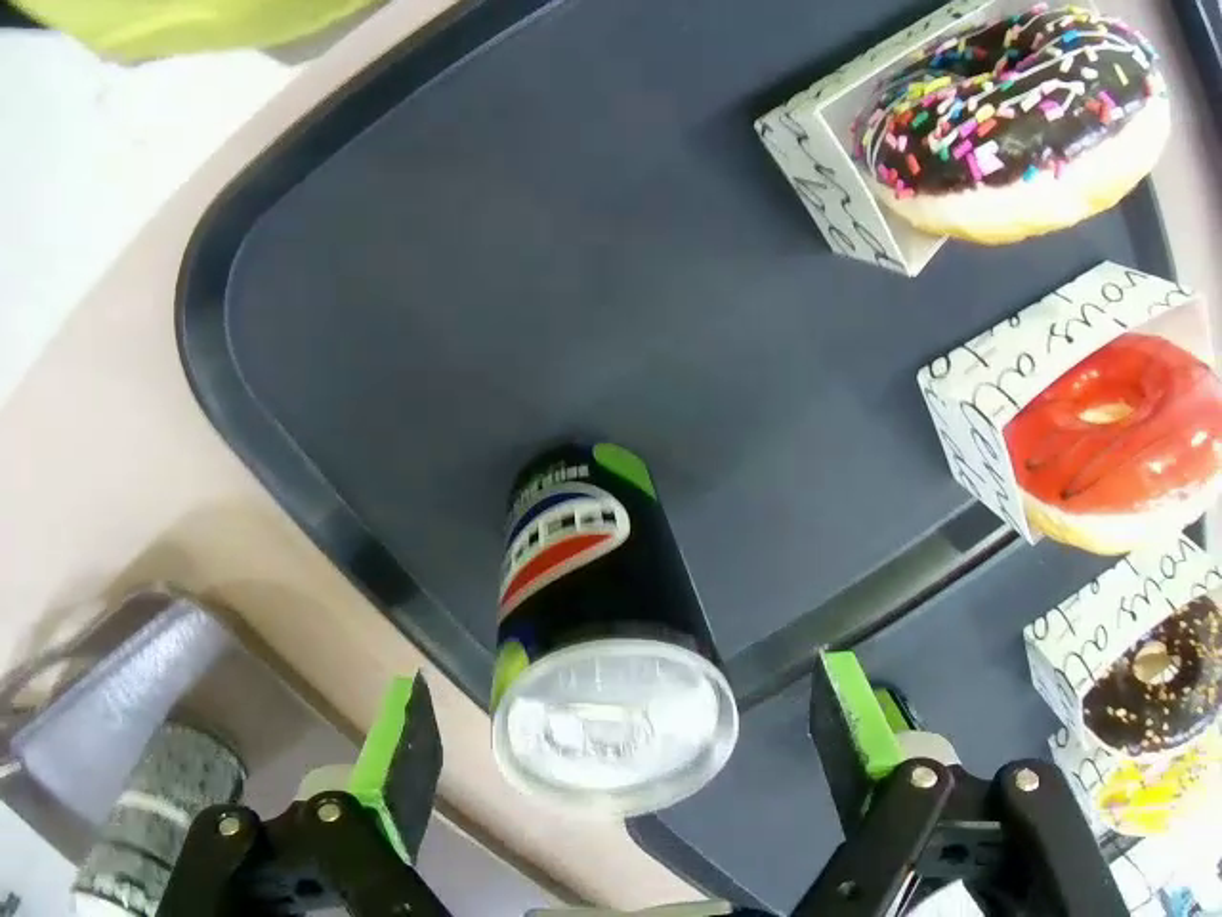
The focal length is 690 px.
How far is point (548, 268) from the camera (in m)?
0.204
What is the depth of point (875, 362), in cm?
23.0
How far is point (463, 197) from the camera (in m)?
0.192
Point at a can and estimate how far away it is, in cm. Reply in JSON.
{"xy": [613, 698], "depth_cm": 13.3}
